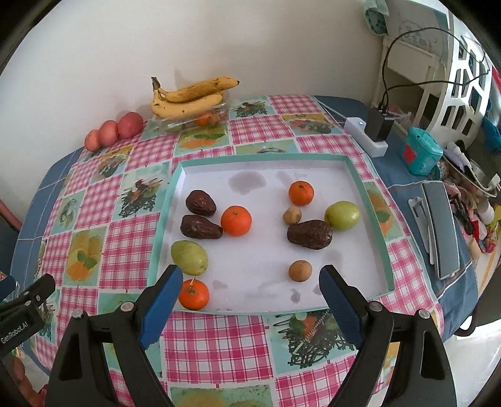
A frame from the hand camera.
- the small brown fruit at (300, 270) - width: 2.7 centimetres
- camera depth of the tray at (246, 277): 22.5 centimetres
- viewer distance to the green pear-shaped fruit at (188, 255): 20.7 centimetres
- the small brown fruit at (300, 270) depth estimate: 20.7 centimetres
